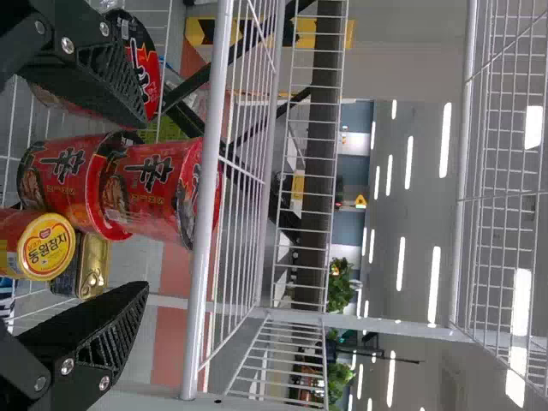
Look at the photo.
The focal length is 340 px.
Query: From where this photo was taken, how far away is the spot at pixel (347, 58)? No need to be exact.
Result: 171 cm.
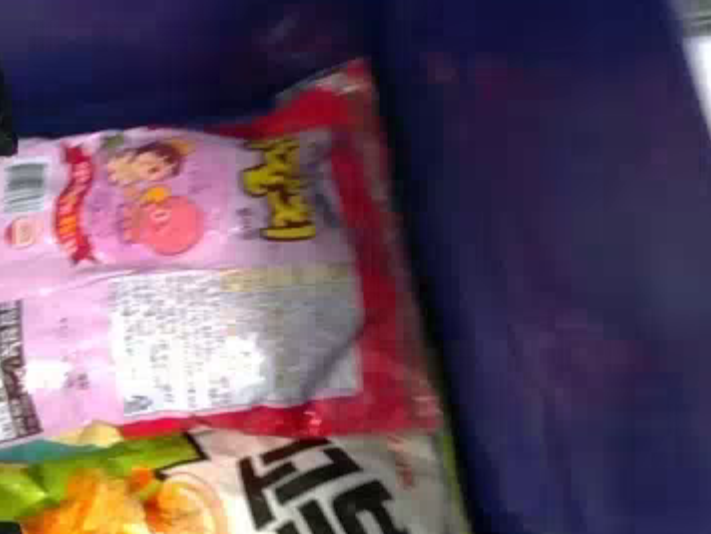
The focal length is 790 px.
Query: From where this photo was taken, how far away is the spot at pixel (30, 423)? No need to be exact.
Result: 30 cm.
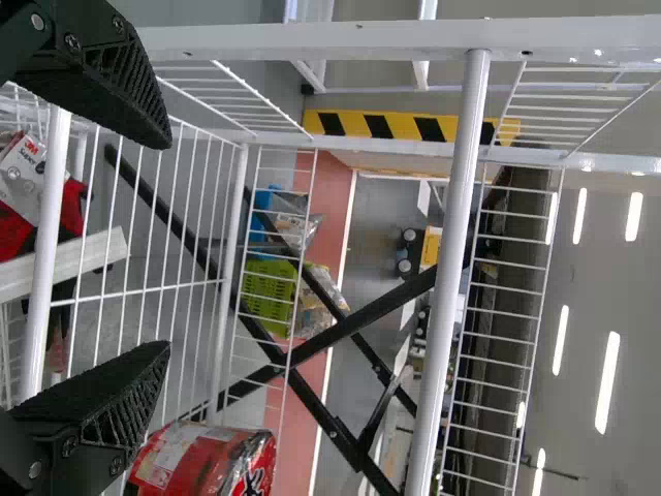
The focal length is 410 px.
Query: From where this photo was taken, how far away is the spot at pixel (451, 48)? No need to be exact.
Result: 20 cm.
